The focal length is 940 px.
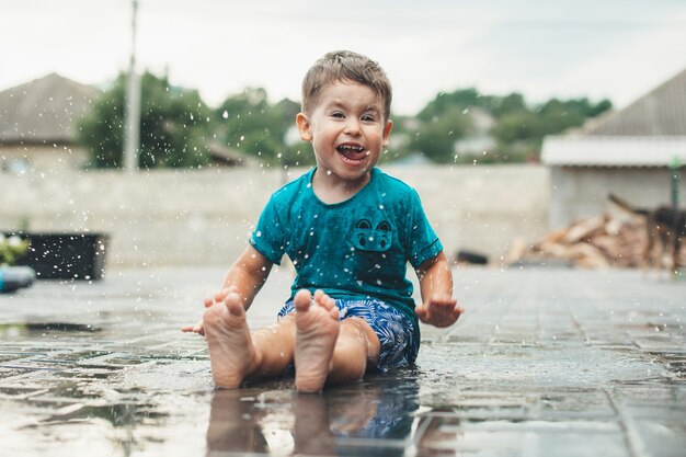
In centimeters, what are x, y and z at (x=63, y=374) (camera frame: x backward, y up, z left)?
(-300, -46, 89)

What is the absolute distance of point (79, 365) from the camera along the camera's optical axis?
3.24 meters

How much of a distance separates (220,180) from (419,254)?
19884 mm

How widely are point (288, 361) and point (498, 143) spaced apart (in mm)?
66278

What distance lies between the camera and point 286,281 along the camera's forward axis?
13414 millimetres

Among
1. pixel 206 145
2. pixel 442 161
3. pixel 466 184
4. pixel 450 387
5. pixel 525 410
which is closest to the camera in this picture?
pixel 525 410

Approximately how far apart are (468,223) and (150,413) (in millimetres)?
19413

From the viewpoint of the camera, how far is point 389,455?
1.79 m

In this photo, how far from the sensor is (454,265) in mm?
21188

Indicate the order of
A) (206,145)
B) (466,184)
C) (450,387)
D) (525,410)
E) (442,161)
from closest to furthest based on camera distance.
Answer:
(525,410)
(450,387)
(466,184)
(206,145)
(442,161)

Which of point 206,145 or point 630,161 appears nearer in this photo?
point 630,161

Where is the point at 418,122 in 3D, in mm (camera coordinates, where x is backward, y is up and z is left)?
(-66312, 7491, -5290)

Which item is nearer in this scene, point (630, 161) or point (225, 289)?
point (225, 289)

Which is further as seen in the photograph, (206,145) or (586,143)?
(206,145)

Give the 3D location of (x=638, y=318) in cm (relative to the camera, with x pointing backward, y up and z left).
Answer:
(-595, -57, -187)

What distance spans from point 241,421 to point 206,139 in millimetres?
35915

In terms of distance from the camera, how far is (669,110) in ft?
90.4

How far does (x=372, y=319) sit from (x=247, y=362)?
57 centimetres

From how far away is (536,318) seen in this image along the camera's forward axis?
19.4 ft

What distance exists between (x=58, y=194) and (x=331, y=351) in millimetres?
21692

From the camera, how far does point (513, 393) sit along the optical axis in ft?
8.49

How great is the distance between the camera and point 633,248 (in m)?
20.4

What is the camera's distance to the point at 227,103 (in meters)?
31.4
